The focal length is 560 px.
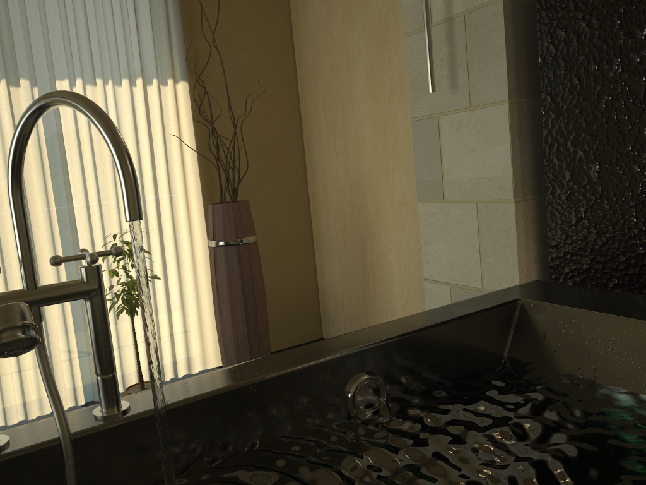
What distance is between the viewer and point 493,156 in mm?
1813

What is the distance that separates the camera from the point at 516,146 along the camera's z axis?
176 cm

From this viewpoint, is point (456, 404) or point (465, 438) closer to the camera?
point (465, 438)

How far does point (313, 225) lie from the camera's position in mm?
3511

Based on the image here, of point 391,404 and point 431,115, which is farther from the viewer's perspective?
point 431,115

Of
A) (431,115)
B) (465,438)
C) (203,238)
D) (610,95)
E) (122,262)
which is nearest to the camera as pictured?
(465,438)

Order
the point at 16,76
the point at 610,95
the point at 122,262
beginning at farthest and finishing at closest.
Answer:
the point at 122,262, the point at 16,76, the point at 610,95

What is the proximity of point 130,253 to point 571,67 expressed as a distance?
1703 millimetres

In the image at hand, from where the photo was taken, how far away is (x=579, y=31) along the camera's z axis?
1.52 metres

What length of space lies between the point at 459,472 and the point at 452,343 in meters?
0.38

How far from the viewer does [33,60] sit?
2.66m

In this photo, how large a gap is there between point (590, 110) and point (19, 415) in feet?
9.09

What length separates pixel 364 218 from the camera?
3.04 m

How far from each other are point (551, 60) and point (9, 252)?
243cm

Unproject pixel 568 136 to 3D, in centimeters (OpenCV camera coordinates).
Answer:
(70, -28, 159)

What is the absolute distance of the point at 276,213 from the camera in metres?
3.40

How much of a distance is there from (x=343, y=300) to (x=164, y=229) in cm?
111

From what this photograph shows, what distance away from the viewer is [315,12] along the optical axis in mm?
3156

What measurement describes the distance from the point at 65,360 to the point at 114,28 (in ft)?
5.54

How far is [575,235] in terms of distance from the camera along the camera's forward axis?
5.32ft

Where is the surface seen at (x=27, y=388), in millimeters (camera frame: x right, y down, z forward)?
(-1422, 744, 2691)

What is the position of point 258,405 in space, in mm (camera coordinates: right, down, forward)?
(-107, 285, 930)
